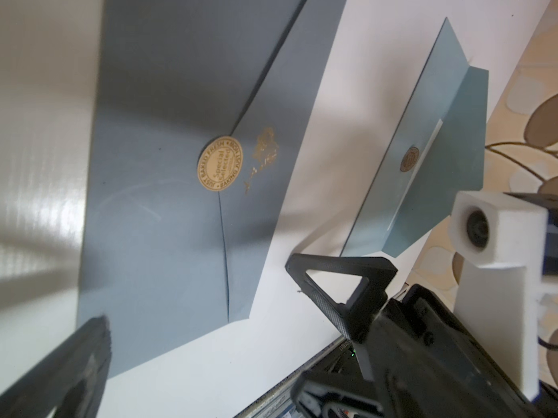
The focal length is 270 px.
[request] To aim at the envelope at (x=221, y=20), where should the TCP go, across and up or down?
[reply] Left: 0.007 m, up: 0.093 m.
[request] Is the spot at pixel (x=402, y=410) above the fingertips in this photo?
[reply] No.
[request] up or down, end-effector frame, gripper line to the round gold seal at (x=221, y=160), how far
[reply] Up: 0.038 m.
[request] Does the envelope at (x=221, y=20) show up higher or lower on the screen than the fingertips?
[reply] Higher.
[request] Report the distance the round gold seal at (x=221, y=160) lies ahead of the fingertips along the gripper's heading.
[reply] 0.057 m.
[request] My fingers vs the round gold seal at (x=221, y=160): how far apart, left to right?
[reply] Left: 0.009 m.
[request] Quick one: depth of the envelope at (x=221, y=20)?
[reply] 0.103 m.
